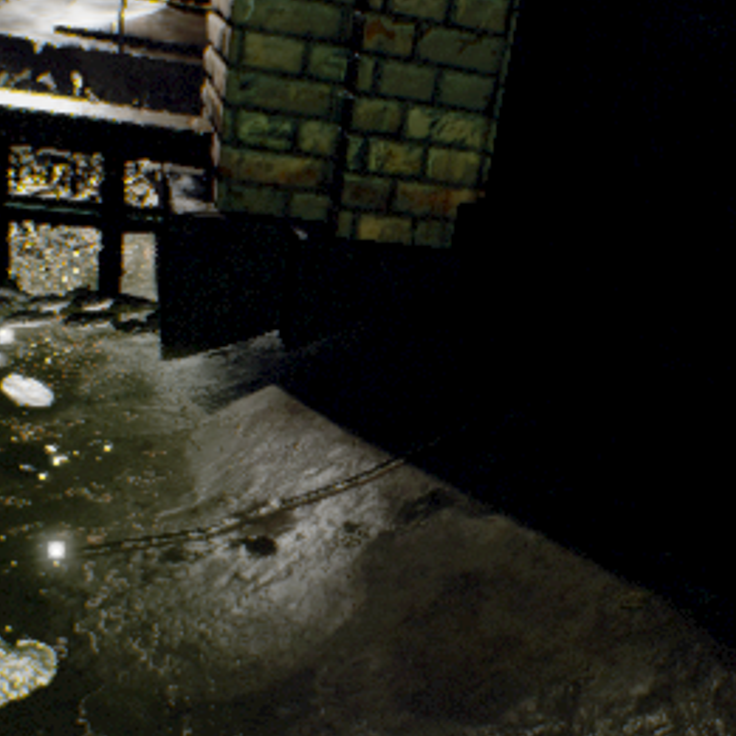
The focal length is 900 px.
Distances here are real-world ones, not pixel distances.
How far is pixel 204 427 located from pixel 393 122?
2.84ft

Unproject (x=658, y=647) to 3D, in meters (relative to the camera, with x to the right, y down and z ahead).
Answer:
(0.38, 0.37, 1.14)

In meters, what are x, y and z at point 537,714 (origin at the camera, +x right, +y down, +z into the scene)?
(0.22, 0.44, 1.13)

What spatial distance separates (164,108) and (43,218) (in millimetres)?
7411

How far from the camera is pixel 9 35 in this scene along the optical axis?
902cm

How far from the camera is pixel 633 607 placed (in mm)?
1212

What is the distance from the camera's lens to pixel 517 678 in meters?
1.19

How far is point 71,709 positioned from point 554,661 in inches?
26.8

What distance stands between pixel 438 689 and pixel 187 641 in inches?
16.8

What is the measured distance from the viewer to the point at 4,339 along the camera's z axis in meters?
2.54

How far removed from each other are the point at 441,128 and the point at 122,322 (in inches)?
38.4

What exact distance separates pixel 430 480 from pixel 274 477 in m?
0.34

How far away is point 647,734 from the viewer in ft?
3.43

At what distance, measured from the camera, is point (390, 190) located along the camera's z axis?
230 centimetres

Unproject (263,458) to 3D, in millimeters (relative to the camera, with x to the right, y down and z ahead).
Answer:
(-204, 186, 1888)

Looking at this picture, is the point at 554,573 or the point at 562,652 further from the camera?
the point at 554,573

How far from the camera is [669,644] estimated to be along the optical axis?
1138mm

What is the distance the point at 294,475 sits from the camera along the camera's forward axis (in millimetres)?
1802

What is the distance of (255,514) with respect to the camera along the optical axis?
1.72 metres
